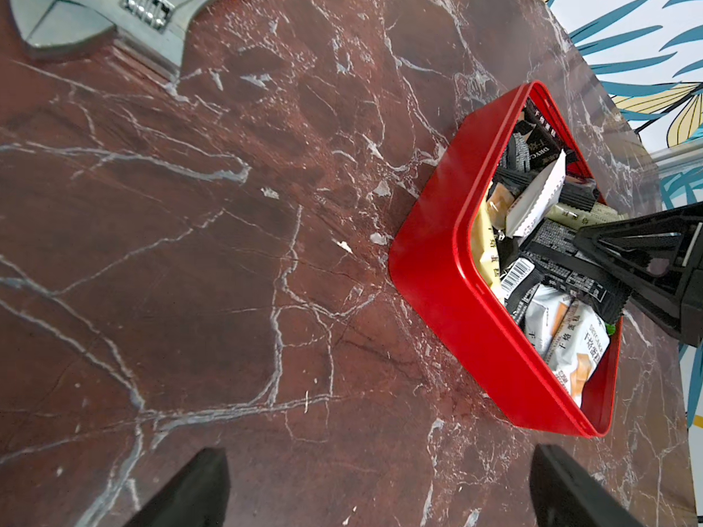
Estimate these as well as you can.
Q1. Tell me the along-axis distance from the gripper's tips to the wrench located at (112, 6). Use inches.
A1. Around 4.4 in to go.

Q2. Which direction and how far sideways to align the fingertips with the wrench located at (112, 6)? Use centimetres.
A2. Around 10.4 cm to the left.

